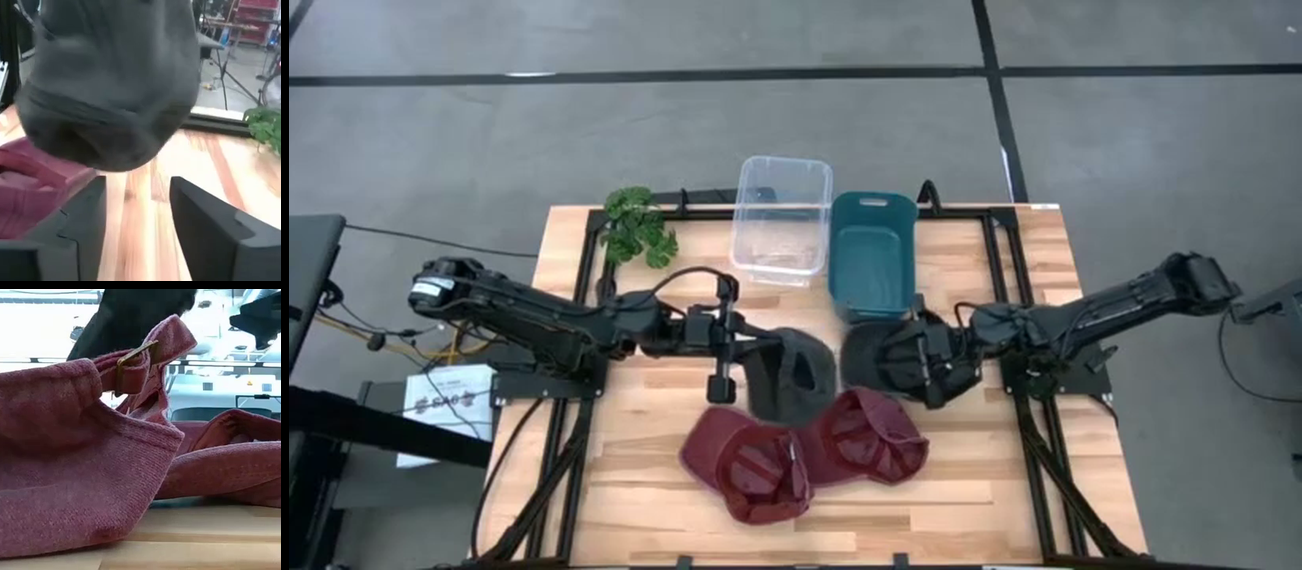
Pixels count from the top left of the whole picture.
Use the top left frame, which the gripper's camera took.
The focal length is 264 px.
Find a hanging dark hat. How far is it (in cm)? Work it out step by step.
Position in the image: (111, 82)
Edge pixels: (25, 82), (200, 82)
Size in the image = 200 - 25 = 175 px
Actual size ~ 10.3 cm
Depth = focal length * actual size / size in the image = 264 * 10.3 / 175 = 15.5 cm
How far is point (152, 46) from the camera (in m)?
0.138
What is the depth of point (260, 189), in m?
0.487
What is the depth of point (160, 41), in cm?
14.1
